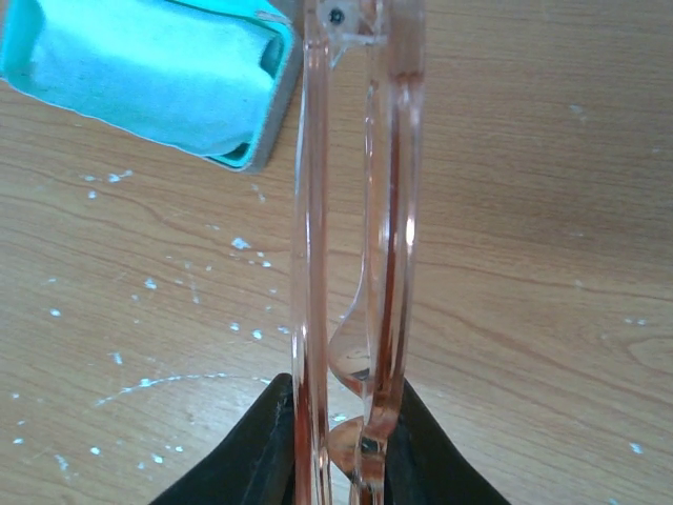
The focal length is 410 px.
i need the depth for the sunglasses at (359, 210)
It's 180 millimeters away.
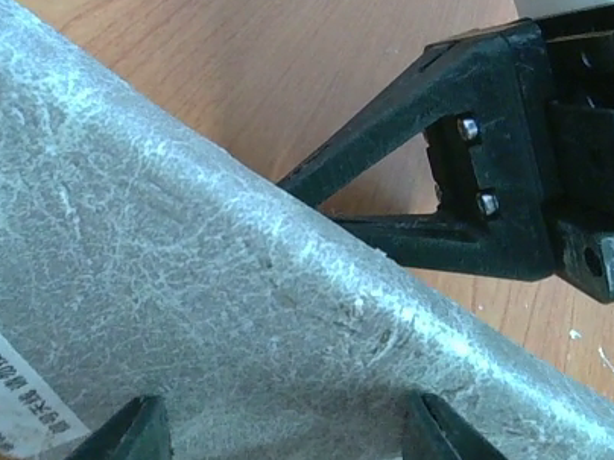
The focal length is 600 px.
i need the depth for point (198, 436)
It's 100 millimeters away.
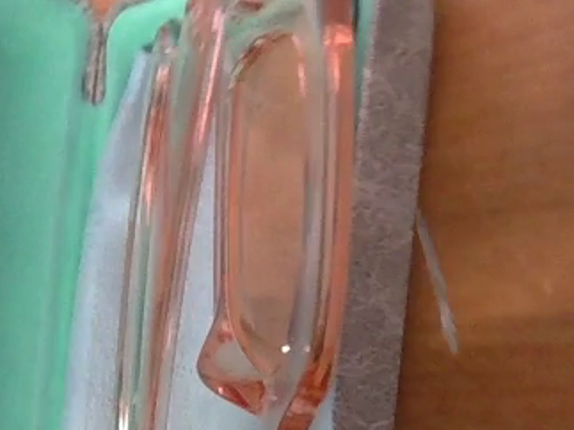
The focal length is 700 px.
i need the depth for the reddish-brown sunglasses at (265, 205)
It's 106 millimeters away.
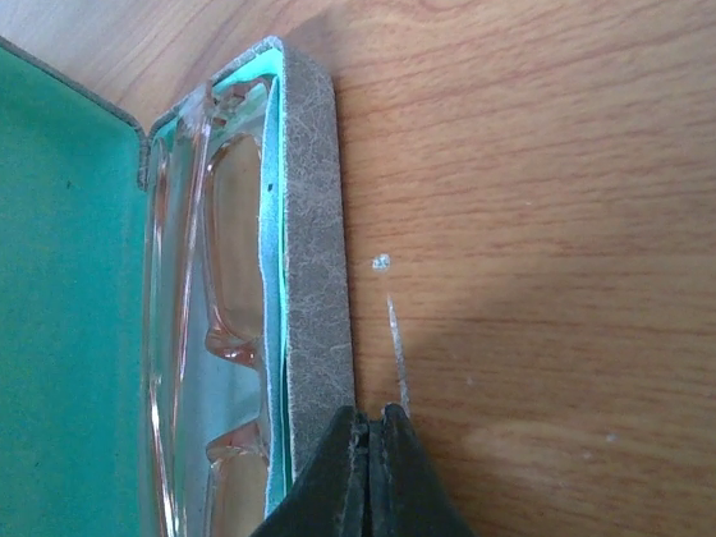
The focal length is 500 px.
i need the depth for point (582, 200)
It's 78 millimeters away.
